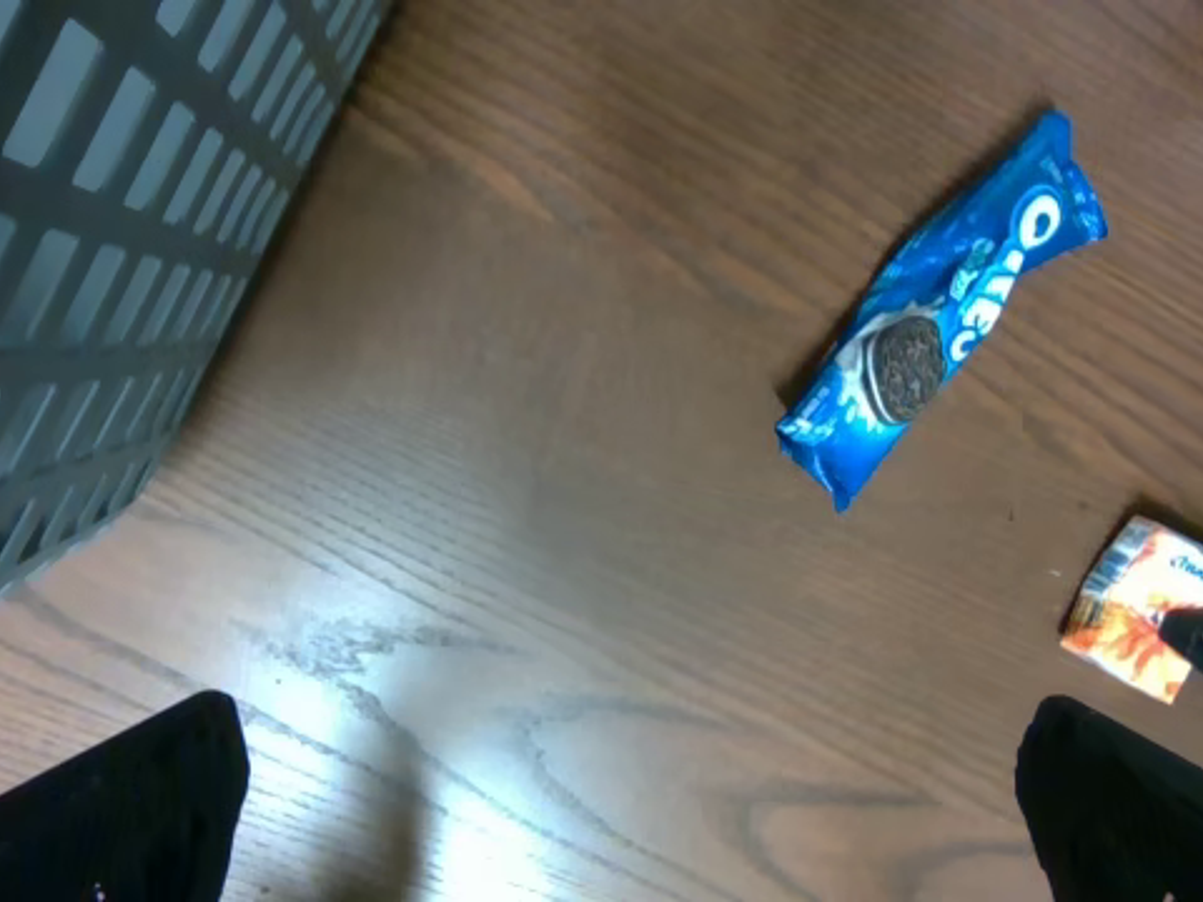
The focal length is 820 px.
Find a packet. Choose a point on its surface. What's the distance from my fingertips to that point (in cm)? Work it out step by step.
Where the fingertips would meet: at (618, 741), depth ≈ 9.5 cm
Packet: at (1026, 216), depth ≈ 33.8 cm
Forward = object depth − fingertip depth = 33.8 − 9.5 = 24.3 cm
Right of the fingertips ≈ 16.8 cm
Down from the fingertips ≈ -13.2 cm
Straight-line distance = √(forward² + right² + down²) = √(24.3² + 16.8² + (-13.2)²) = 32.4 cm
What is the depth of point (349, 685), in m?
0.365
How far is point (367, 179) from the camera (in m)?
0.346
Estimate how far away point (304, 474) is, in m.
0.354
